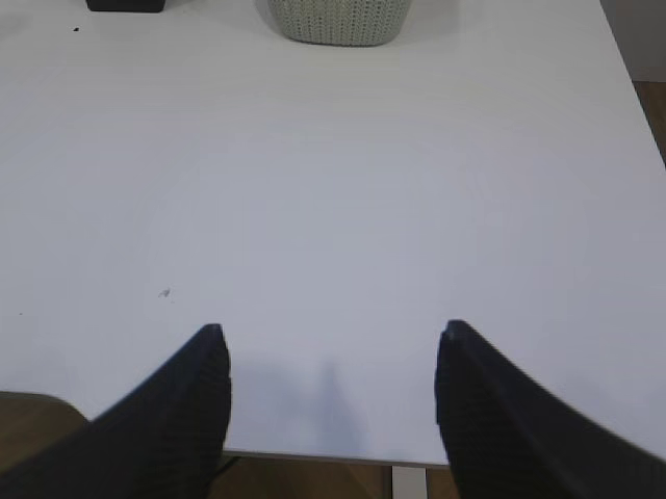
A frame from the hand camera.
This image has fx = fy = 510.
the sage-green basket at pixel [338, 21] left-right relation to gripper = Right
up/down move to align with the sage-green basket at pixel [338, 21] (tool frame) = Up: 5.3 cm
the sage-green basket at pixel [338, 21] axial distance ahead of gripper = 40.6 cm
